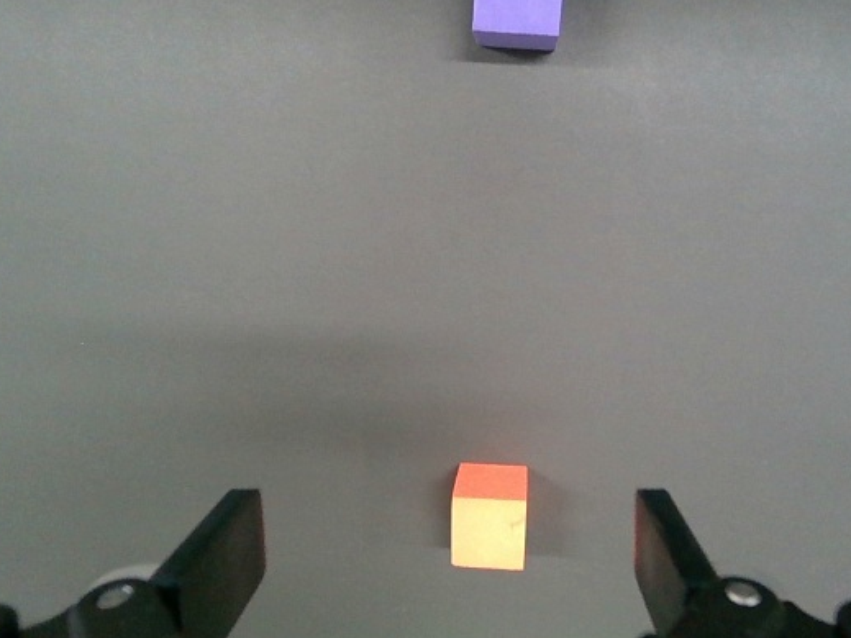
Looking at the picture, what's the actual width of the block at (491, 494)?
(A) 5.9 centimetres
(B) 2.9 centimetres
(A) 5.9 centimetres
Along the viewing direction, how far away is the block at (491, 494)?
(A) 51.6 centimetres
(B) 23.8 centimetres
(A) 51.6 centimetres
Need to know how long the block at (491, 494) is before moving on.
(A) 8.3 centimetres
(B) 12.2 centimetres
(A) 8.3 centimetres
